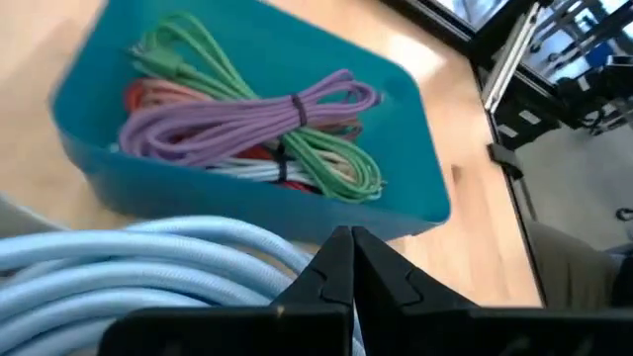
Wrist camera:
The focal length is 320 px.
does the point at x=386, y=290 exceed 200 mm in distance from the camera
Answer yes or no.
No.

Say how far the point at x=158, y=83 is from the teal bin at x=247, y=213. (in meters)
It's about 0.085 m.

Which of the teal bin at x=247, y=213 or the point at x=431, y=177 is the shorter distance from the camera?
Should be the teal bin at x=247, y=213.

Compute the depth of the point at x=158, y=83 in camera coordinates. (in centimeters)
It's about 16.9 cm away.

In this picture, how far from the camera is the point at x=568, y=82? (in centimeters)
The camera is 61.2 cm from the point at x=568, y=82.

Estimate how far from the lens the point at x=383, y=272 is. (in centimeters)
Roughly 7.2 cm.

